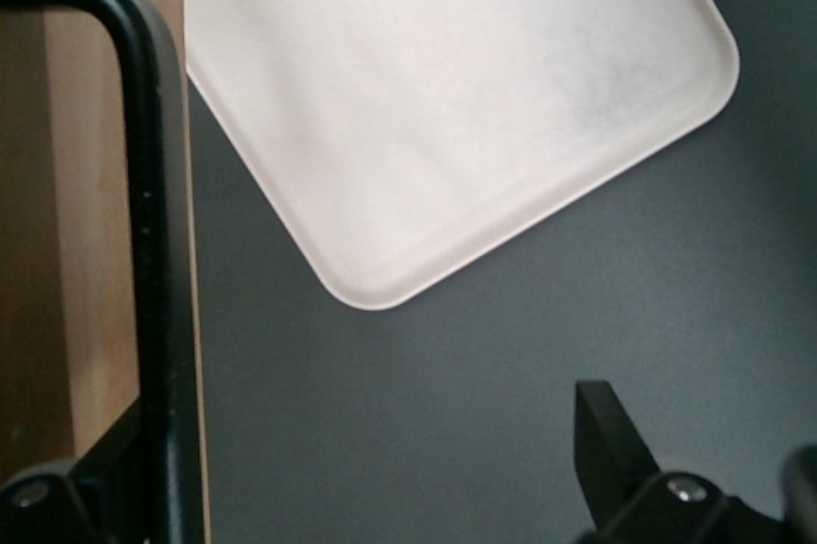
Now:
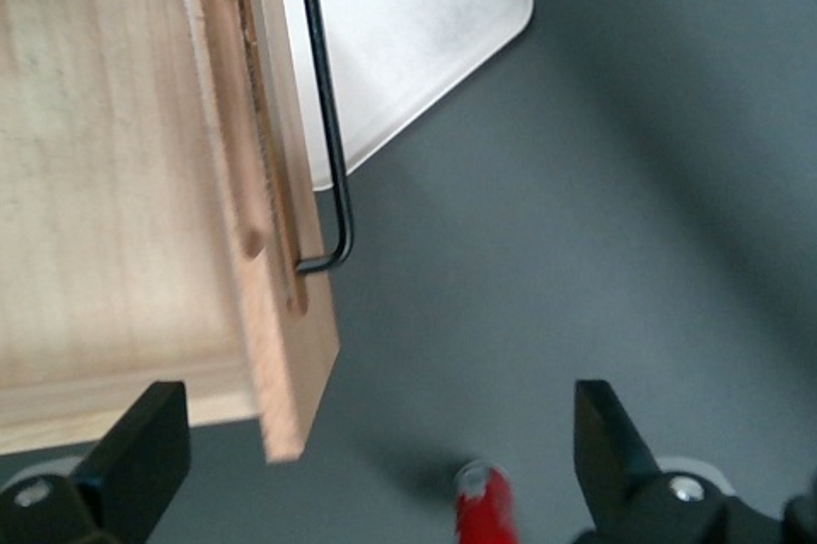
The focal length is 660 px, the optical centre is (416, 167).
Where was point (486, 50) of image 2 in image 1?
[651, 136]
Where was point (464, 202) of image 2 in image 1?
[580, 351]
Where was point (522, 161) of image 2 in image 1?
[675, 305]
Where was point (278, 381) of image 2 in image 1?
out of view
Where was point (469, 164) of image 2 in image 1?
[597, 299]
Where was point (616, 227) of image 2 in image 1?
[794, 417]
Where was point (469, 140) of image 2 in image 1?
[603, 265]
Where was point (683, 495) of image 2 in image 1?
on the gripper
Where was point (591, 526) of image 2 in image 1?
on the gripper
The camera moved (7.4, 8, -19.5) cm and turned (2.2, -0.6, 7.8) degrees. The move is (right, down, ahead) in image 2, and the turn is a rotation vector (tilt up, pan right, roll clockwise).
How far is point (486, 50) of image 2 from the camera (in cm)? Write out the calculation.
In image 1: (651, 136)
Lens distortion: small
With the camera's turn undone = (651, 136) rotated by (-2.2, 0.6, -7.8) degrees = (654, 129)
Parallax in x = 654 − 486 = 168 px
Pixels from centre = 654 − 416 = 238 px
Depth = (focal length × move right − pixels from centre × move ahead) ÷ parallax = (660 × 7.4 − 238 × (-19.5)) ÷ 168 = (4884 − (-4641)) ÷ 168 = 9525 ÷ 168 = 56.7 cm
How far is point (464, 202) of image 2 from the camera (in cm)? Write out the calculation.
In image 1: (580, 351)
Lens distortion: small
With the camera's turn undone = (580, 351) rotated by (-2.2, 0.6, -7.8) degrees = (615, 354)
Parallax in y = 354 − 202 = 152 px
Pixels from centre = 354 − 167 = 187 px
Depth = (focal length × move down − pixels from centre × move ahead) ÷ parallax = (660 × 8 − 187 × (-19.5)) ÷ 152 = (5280 − (-3646.5)) ÷ 152 = 8926.5 ÷ 152 = 58.7 cm
